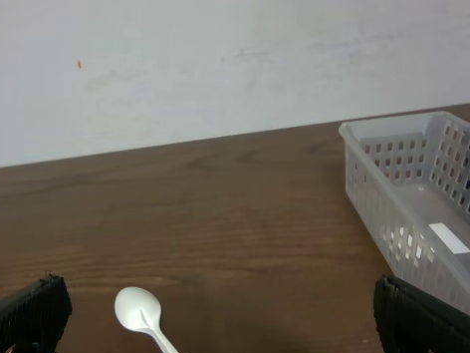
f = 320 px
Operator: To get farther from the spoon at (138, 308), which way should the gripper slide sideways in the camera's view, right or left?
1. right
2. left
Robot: 1
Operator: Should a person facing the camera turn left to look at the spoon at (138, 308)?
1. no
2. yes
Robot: 1
